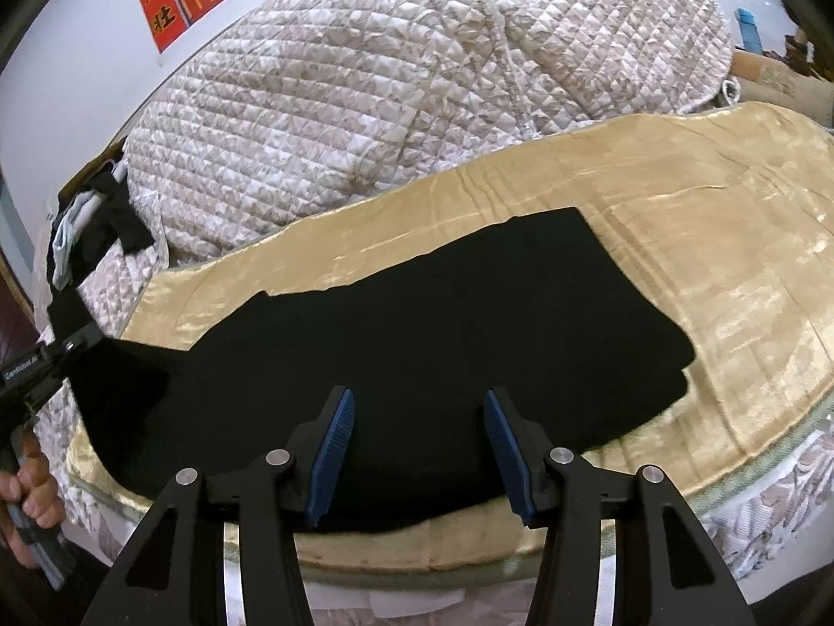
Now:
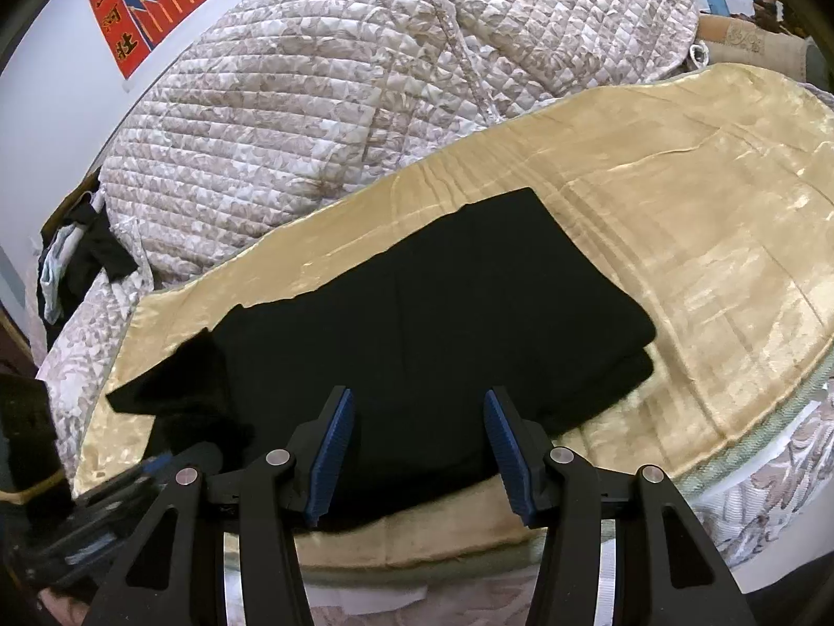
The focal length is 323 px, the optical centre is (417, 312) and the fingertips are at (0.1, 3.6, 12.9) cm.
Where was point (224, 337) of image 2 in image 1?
[242, 323]
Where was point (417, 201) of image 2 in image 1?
[457, 208]
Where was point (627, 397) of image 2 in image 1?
[662, 414]
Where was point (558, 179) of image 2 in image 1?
[600, 202]
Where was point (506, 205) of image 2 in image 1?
[554, 221]
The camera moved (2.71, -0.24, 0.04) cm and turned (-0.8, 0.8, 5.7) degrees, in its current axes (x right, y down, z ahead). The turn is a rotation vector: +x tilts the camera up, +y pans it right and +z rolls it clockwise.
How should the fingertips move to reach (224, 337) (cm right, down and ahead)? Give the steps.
Match in image 1: (242, 323)
Lens distortion: too large to triangulate
Depth ≈ 27.1 cm
Right of the camera ≈ -18.7 cm
Down from the camera ≈ 2.5 cm
From the fingertips = (right, down, depth) − fingertips = (-18.7, 2.5, 27.1) − (0.1, 3.6, 12.9) = (-18.8, -1.1, 14.2) cm
Would closing now pinch that exact spot? no
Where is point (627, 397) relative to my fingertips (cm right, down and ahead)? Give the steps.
Match in image 1: (662, 414)
Lens distortion: too large to triangulate
Depth ≈ 11.5 cm
Right of the camera ≈ 9.2 cm
Down from the camera ≈ 3.7 cm
From the fingertips = (right, down, depth) − fingertips = (9.2, 3.7, 11.5) − (0.1, 3.6, 12.9) = (9.1, 0.1, -1.4) cm
Would closing now pinch that exact spot? no
